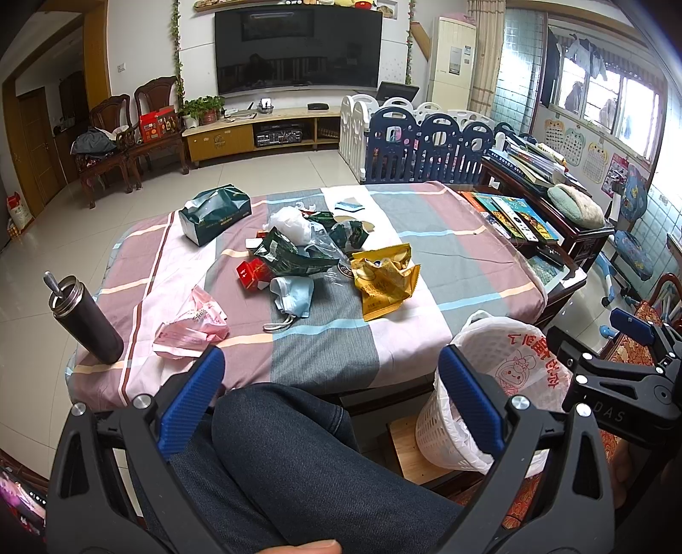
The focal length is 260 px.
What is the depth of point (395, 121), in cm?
146.9
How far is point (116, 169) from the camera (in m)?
1.88
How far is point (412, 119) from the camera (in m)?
1.47
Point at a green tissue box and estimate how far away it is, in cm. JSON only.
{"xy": [212, 210], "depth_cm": 52.0}
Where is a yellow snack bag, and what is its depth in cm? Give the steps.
Pixel: (382, 274)
Edges: (357, 288), (418, 272)
Apparent size = sqrt((418 - 357)**2 + (288 - 272)**2) = 63 px
Physical size ~ 10.0 cm
Depth = focal length * physical size / apparent size = 260 * 10.0 / 63 = 41.3 cm
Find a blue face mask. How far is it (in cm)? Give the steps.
Pixel: (294, 291)
Edges: (285, 328), (293, 276)
Apparent size = sqrt((293 - 285)**2 + (328 - 276)**2) = 53 px
Physical size ~ 8.2 cm
Depth = focal length * physical size / apparent size = 260 * 8.2 / 53 = 40.2 cm
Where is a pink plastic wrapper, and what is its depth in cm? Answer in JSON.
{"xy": [200, 324], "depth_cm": 33.8}
